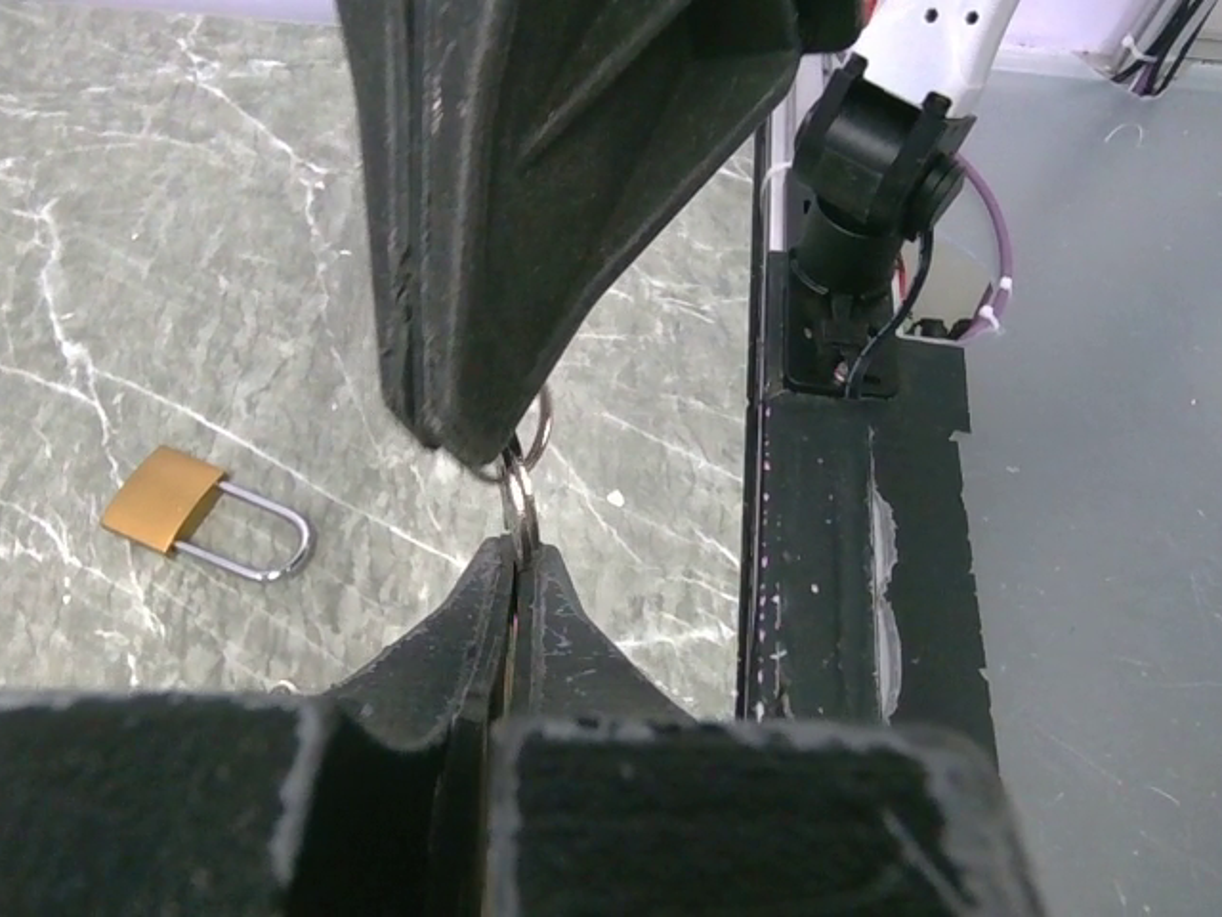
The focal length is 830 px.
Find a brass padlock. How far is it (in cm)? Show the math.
Position in the image: (172, 488)
Opposite edges: (126, 483), (304, 559)
Size in the image = √((304 - 126)² + (559 - 483)²) = 194 px
Physical size ≈ 11.2 cm
Depth = focal length × physical size / size in the image = 830 × 11.2 / 194 = 47.9 cm
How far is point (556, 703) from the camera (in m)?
0.078
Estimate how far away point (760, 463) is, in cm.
48.9
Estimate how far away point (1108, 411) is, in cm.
50.2
